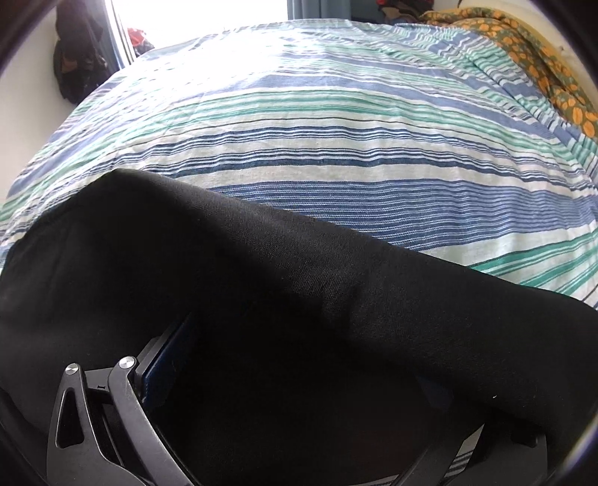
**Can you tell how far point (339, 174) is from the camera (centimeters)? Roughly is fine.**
Close to 16 cm.

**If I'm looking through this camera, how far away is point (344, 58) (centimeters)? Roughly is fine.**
The camera is 35 cm from point (344, 58).

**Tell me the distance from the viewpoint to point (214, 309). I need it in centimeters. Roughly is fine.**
About 11 cm.

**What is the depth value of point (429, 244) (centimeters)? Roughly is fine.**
About 13 cm from the camera.

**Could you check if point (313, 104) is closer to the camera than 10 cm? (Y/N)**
N

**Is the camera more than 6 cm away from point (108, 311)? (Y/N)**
Y

